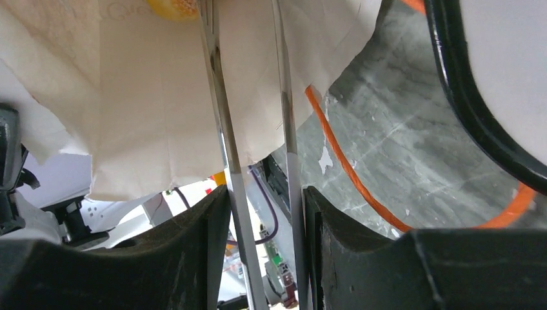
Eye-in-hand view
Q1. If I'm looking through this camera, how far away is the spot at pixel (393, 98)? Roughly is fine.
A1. The camera is 13 cm from the spot at pixel (393, 98).

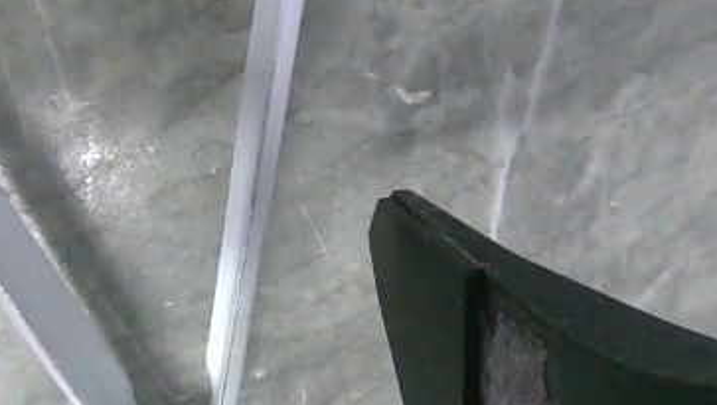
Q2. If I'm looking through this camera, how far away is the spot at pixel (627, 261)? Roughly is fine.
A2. The camera is 19 cm from the spot at pixel (627, 261).

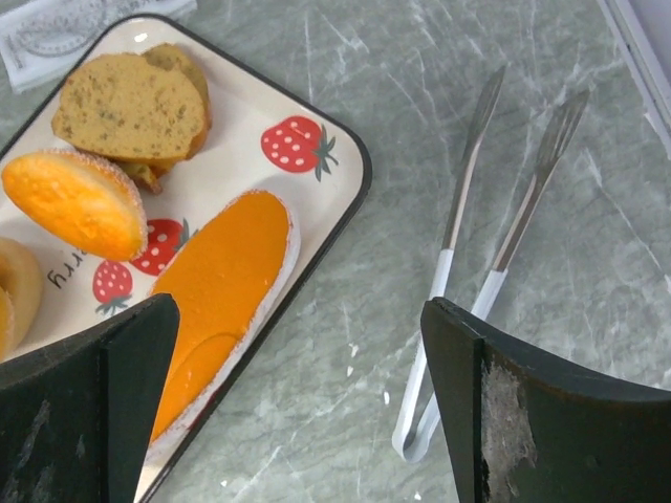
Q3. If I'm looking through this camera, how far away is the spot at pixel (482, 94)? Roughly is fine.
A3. The camera is 37 cm from the spot at pixel (482, 94).

